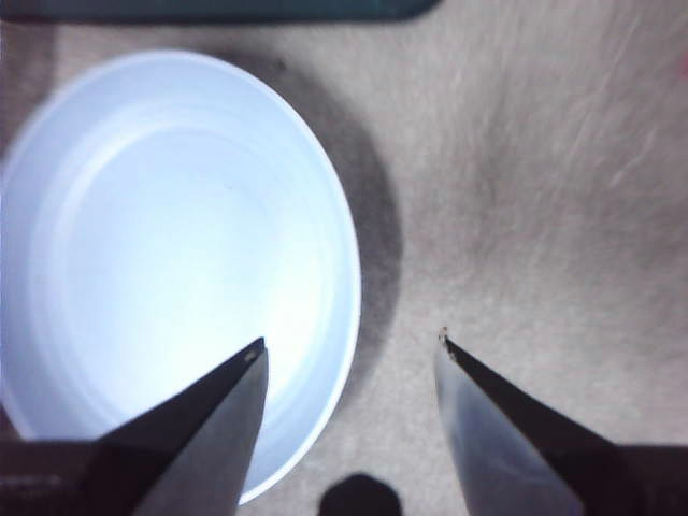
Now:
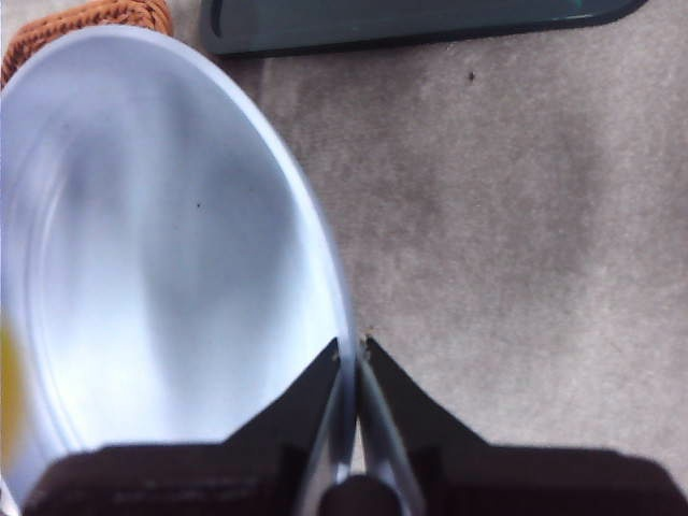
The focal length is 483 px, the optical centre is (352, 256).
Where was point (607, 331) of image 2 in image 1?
[407, 321]
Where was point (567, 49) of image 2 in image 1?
[369, 46]
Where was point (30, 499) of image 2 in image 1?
on the gripper
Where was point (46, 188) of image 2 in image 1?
out of view
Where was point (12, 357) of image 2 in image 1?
out of view
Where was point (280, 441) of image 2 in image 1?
on the gripper
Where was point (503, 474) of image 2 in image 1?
on the gripper
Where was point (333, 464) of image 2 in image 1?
on the gripper
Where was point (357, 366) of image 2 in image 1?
on the gripper
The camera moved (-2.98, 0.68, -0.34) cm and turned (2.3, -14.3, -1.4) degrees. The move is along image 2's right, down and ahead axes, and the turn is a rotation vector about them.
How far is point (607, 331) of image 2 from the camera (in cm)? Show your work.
Match in image 1: (407, 321)
Lens distortion: small
Without the rotation = (407, 321) rotated by (-2.3, 14.3, 1.4) degrees = (534, 349)
Shift in x = 534 − 607 = -73 px
Pixels from centre = 534 − 352 = 182 px
Depth = (focal length × move right − pixels from centre × move ahead) / shift = (483 × (-2.98) − 182 × (-0.34)) / (-73) = (-1439.34 − (-61.88)) / (-73) = -1377.46 / (-73) = 18.9 cm
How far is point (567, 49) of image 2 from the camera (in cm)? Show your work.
Match in image 1: (369, 46)
Lens distortion: small
Without the rotation = (369, 46) rotated by (-2.3, 14.3, 1.4) degrees = (497, 62)
Shift in x = 497 − 567 = -70 px
Pixels from centre = 497 − 352 = 145 px
Depth = (focal length × move right − pixels from centre × move ahead) / shift = (483 × (-2.98) − 145 × (-0.34)) / (-70) = (-1439.34 − (-49.3)) / (-70) = -1390.04 / (-70) = 19.9 cm
